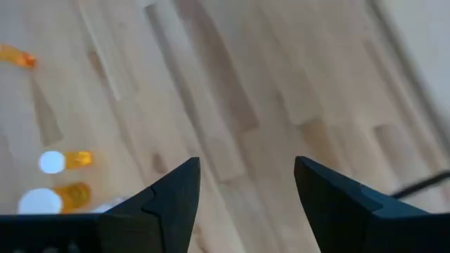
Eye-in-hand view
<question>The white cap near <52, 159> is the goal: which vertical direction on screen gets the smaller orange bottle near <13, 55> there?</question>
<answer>Down.</answer>
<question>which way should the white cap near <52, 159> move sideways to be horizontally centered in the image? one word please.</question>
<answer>Right.</answer>
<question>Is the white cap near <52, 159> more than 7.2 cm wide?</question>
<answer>No.</answer>
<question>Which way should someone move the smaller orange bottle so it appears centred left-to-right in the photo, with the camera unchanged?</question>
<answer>Right.</answer>
